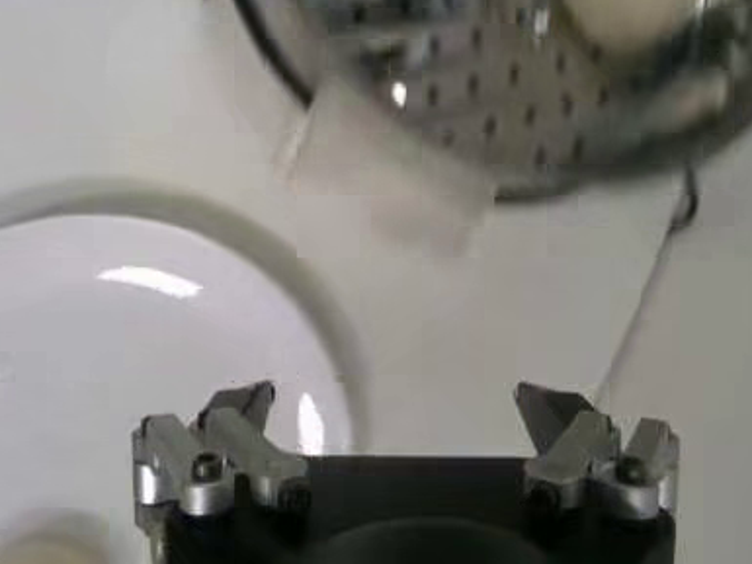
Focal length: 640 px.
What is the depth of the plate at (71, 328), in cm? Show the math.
Physical size ≈ 18.8 cm
Edge pixels: (59, 217), (62, 531)
Size in the image = √((62 − 59)² + (531 − 217)²) = 314 px
Depth = focal length × physical size ÷ size in the image = 640 × 18.8 ÷ 314 = 38.3 cm
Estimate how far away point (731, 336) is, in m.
0.55
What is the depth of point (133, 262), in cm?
38.8
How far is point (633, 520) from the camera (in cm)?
14.6
